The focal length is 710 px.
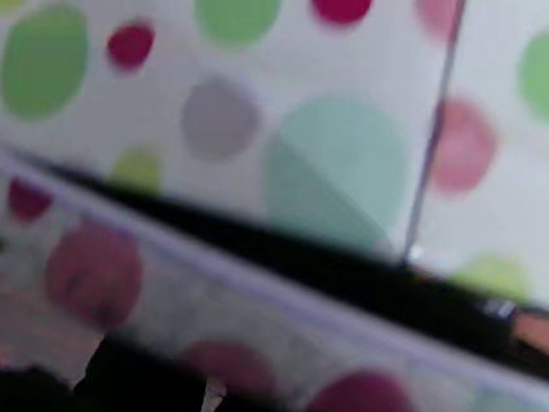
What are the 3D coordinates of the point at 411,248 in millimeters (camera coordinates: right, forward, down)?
(13, 72, 4)

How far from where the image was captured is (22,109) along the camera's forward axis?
74mm

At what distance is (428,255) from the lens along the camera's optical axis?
0.072 m

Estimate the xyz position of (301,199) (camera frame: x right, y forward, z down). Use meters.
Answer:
(0.002, 0.070, -0.001)

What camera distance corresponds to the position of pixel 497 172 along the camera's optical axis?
7.5 centimetres

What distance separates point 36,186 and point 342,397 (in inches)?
1.43

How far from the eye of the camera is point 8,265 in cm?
7.0

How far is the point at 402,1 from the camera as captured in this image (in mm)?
73

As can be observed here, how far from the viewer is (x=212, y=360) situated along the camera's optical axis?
0.227ft

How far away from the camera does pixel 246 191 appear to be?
0.070 metres

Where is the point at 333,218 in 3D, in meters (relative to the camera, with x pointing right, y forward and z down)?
(0.005, 0.071, 0.001)

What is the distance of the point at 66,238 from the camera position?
0.069 metres

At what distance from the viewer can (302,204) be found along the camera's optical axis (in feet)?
0.231
